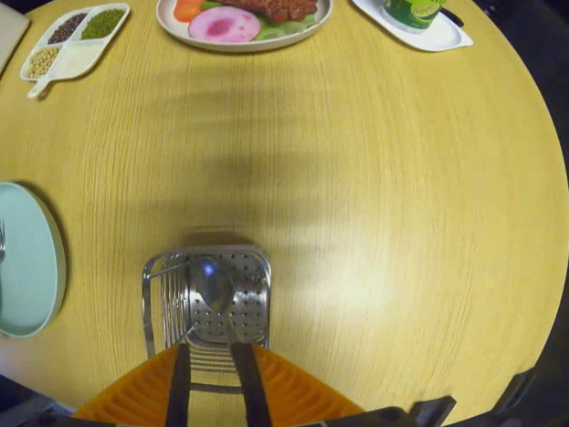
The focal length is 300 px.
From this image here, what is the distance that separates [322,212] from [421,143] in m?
0.13

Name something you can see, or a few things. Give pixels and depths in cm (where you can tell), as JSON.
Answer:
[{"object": "plate", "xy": [26, 260], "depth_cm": 24.7}, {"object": "wire cutlery holder", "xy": [251, 302]}]

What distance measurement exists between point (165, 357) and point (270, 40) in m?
0.31

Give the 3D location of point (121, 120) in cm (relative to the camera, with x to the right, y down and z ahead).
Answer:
(-16.6, -11.8, 26.9)

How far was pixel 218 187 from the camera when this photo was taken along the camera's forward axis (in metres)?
0.26

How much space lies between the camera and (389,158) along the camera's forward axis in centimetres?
26.9

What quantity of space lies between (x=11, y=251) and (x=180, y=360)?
1.028 feet

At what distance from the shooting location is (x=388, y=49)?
28.0cm

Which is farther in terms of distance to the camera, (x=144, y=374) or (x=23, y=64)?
(x=23, y=64)

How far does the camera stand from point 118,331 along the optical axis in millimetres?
249

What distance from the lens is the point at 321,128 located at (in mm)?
271

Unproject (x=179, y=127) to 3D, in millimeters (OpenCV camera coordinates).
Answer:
(-98, -98, 269)

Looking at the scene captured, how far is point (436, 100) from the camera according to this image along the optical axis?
275 mm

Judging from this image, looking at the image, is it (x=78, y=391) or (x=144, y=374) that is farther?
(x=78, y=391)

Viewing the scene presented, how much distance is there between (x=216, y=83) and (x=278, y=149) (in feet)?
0.34

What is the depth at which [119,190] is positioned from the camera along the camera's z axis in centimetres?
26.3

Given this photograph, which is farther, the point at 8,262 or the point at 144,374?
the point at 8,262

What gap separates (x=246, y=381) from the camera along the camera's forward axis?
0.10 metres
